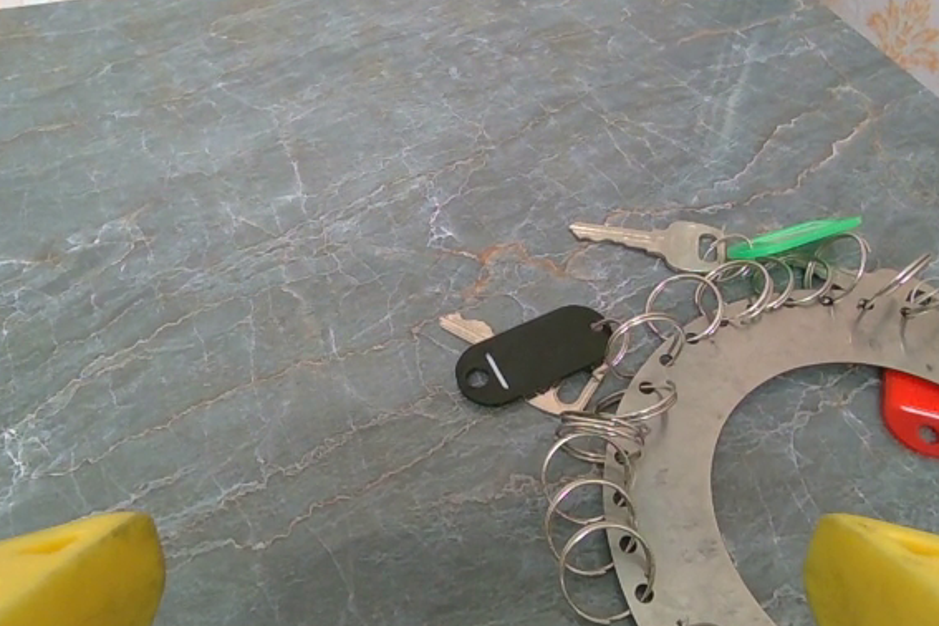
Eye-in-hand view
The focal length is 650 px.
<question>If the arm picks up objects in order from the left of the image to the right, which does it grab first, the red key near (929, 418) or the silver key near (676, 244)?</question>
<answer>the silver key</answer>
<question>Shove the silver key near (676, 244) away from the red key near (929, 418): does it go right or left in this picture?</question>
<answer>left</answer>
